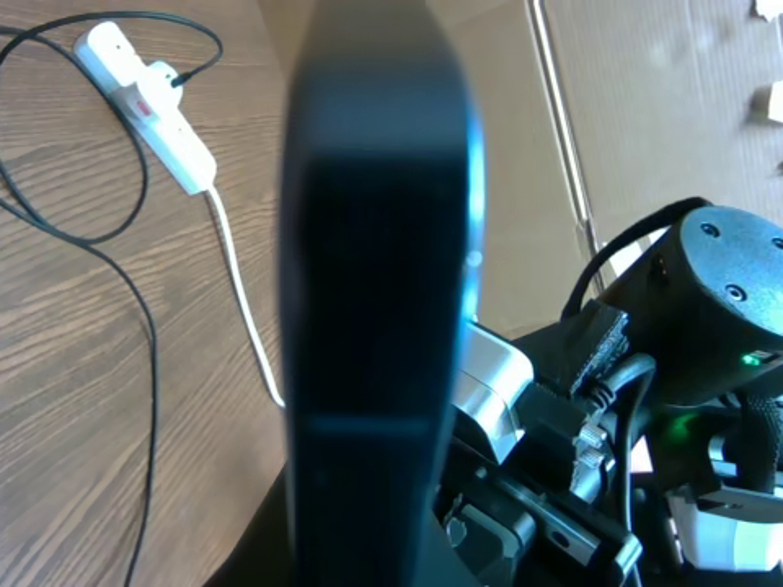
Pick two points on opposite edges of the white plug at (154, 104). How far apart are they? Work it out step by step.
True size ≈ 6.4 cm
Opposite edges: (132, 123), (176, 87)
Size in the image = √((176 − 132)² + (123 − 87)²) = 57 px
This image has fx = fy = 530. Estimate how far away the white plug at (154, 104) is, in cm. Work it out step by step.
Depth = focal length × true size ÷ size in the image = 530 × 6.4 ÷ 57 = 59.5 cm
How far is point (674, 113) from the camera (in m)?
0.833
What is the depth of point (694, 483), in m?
0.230
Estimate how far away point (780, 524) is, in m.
0.229
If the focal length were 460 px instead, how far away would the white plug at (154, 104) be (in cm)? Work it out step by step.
Depth = focal length × true size ÷ size in the image = 460 × 6.4 ÷ 57 = 51.6 cm
